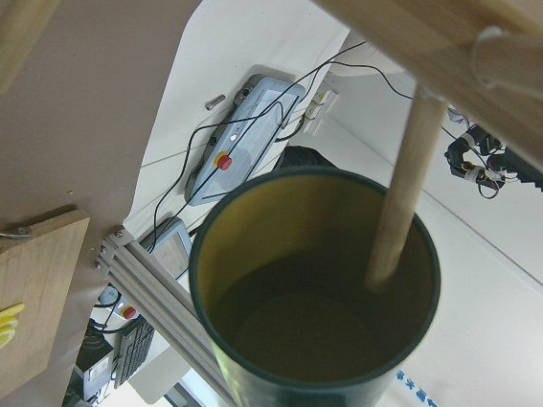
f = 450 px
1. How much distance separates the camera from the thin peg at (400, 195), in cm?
approx. 13.2 cm
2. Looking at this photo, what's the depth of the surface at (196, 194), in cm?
approx. 87.6 cm
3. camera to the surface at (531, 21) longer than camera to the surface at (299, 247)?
no
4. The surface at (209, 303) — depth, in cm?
approx. 15.3 cm
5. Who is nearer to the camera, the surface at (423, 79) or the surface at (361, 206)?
the surface at (423, 79)
